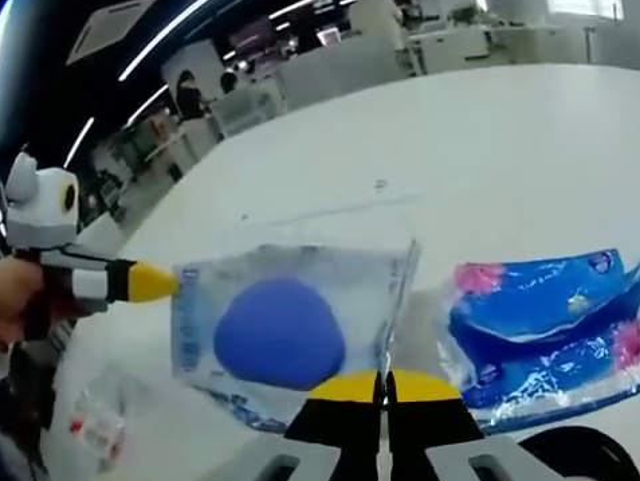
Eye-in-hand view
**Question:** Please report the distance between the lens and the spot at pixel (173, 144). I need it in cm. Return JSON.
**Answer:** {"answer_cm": 369.4}

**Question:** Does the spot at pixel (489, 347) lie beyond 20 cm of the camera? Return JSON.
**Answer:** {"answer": false}

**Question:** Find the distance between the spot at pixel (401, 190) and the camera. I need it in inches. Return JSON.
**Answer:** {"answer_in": 11.4}

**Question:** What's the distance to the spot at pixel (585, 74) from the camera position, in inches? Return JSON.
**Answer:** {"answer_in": 14.7}

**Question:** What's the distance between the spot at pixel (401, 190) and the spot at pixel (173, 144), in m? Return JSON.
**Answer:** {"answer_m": 4.346}

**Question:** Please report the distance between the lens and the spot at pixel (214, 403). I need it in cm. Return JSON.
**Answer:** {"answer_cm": 18.8}

